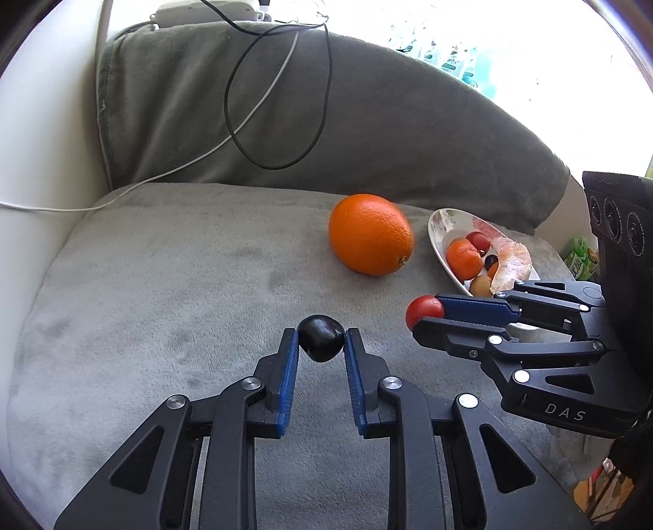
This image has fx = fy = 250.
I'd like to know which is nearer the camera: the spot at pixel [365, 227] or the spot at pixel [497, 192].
The spot at pixel [365, 227].
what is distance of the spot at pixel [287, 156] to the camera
Approximately 26.7 cm.
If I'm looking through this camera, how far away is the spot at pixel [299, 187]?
Approximately 30.0 cm.
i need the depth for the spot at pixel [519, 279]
Approximately 17.8 cm.
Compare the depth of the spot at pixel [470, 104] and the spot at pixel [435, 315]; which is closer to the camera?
The spot at pixel [435, 315].
